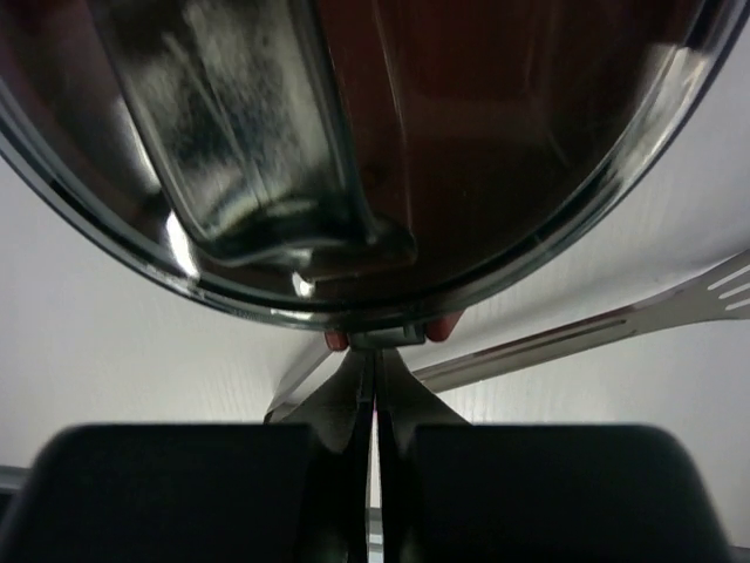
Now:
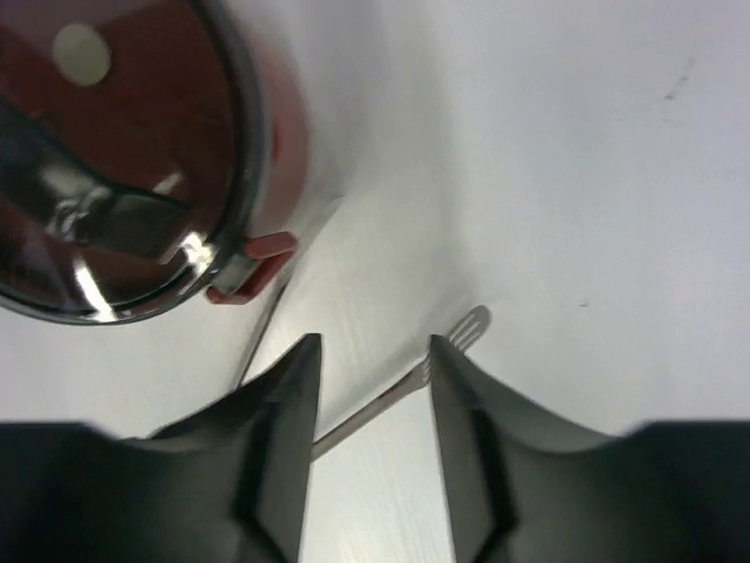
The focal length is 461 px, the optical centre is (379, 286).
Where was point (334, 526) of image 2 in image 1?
hidden
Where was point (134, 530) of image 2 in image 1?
on the gripper
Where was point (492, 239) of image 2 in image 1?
out of view
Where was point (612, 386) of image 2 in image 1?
out of view
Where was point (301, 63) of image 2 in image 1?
out of view
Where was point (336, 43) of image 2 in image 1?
out of view
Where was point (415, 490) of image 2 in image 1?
hidden
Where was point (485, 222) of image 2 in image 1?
out of view
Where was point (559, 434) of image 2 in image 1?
on the gripper
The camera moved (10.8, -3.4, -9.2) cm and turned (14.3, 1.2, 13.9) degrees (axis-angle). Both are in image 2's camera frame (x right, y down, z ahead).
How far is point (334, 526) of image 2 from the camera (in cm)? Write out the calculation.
In image 1: hidden, so can't triangulate
Depth ≈ 32.2 cm
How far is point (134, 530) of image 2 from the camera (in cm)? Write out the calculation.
In image 1: it moves with the camera, so can't triangulate
Depth ≈ 4.2 cm
